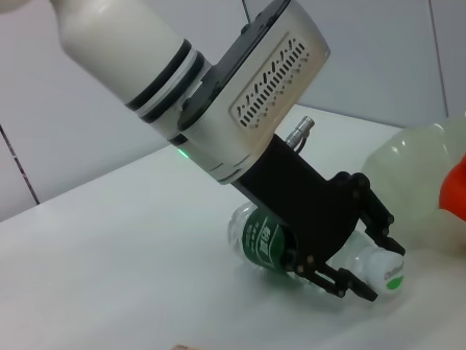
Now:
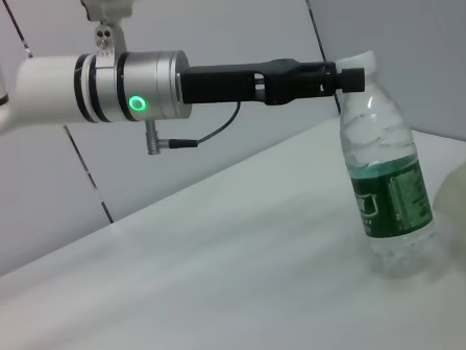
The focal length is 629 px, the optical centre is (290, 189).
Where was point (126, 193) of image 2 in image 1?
[52, 175]
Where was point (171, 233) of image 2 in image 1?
[100, 214]
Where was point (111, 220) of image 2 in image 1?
[36, 201]
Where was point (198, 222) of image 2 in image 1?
[128, 202]
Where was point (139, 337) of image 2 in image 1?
[69, 314]
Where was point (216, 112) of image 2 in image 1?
hidden
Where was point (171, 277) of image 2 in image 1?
[101, 256]
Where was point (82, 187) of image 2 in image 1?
[6, 168]
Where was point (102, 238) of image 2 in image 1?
[28, 220]
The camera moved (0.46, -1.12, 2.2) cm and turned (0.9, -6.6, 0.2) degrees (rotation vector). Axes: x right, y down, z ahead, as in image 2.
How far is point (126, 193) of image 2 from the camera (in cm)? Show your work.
Same point in image 1: (52, 175)
Lens distortion: small
Without the rotation = (52, 175) rotated by (-0.9, 6.6, -0.2) degrees = (132, 186)
Shift in y = 186 - 193 = -7 px, too small to triangulate
Estimated depth: about 93.7 cm
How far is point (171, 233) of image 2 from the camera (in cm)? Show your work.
Same point in image 1: (100, 214)
Lens distortion: small
Without the rotation = (100, 214) rotated by (-0.9, 6.6, -0.2) degrees = (177, 224)
Shift in y = 224 - 233 = -9 px, too small to triangulate
Estimated depth: about 81.9 cm
